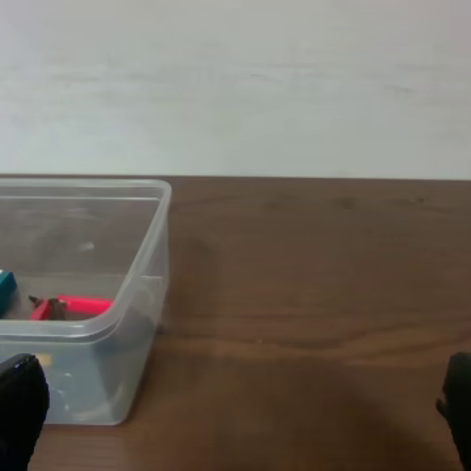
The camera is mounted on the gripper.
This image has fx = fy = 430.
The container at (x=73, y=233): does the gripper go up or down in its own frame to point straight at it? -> down
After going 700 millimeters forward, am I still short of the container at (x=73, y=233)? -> nope
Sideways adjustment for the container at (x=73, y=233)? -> left 159 millimeters
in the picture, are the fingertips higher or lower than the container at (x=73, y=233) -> lower
